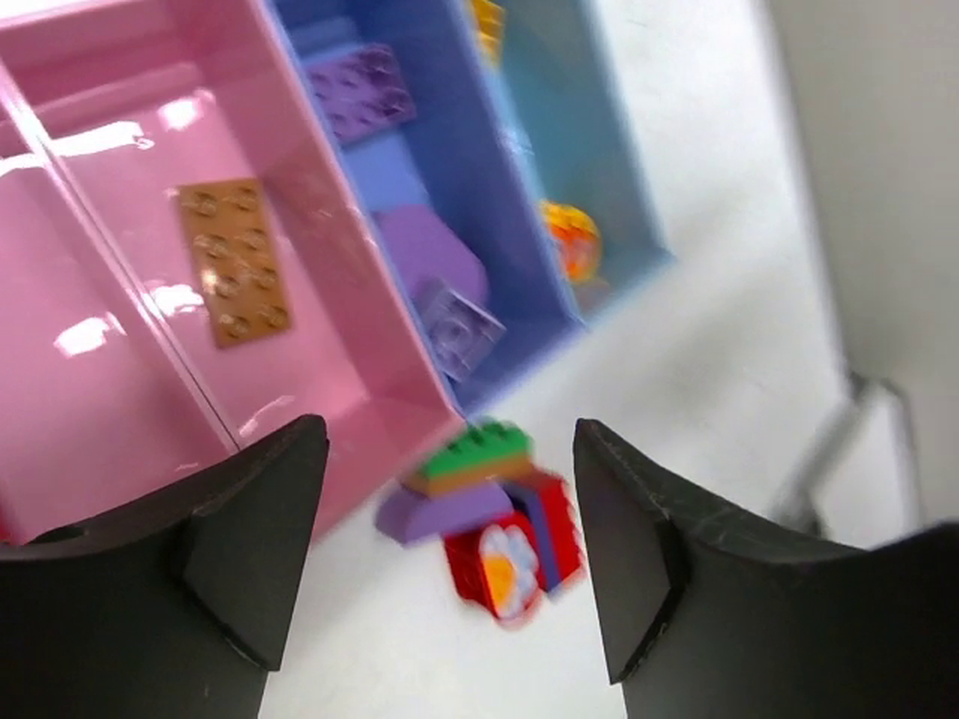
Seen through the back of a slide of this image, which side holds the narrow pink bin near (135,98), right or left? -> right
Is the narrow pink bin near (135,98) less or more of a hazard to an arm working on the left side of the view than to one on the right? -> more
